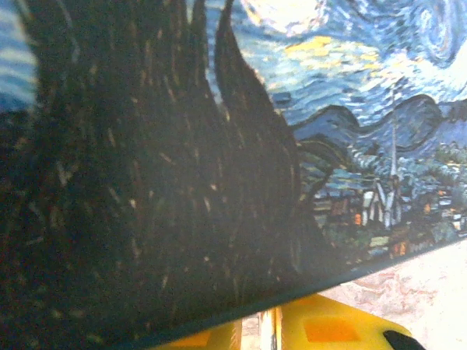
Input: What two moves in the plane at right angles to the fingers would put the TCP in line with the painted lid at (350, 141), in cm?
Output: 2.2 centimetres to the right; 5.0 centimetres up.
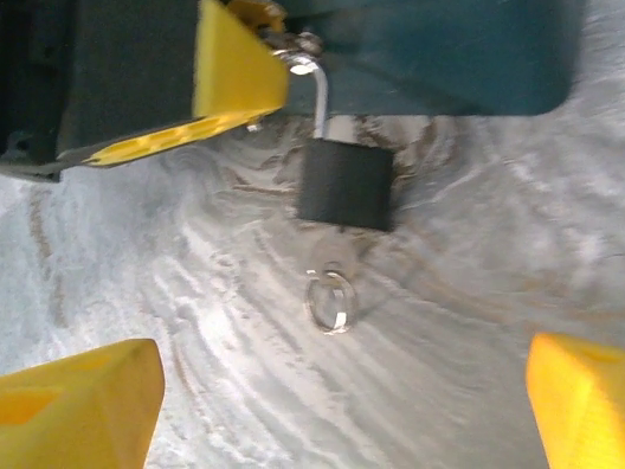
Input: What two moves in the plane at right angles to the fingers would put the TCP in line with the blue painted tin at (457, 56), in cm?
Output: 3.4 centimetres to the right; 4.7 centimetres up.
